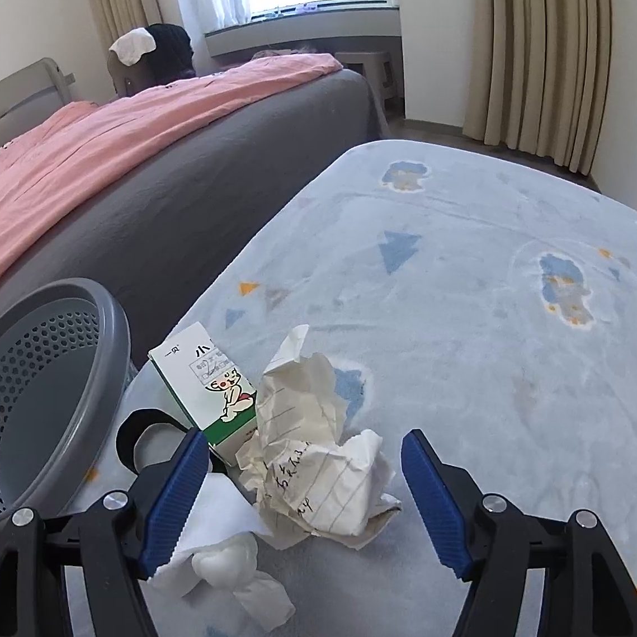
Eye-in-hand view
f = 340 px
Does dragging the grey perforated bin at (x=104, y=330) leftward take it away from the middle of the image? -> Yes
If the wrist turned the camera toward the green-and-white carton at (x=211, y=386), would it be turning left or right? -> Left
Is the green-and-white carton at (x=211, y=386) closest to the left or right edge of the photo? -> Left
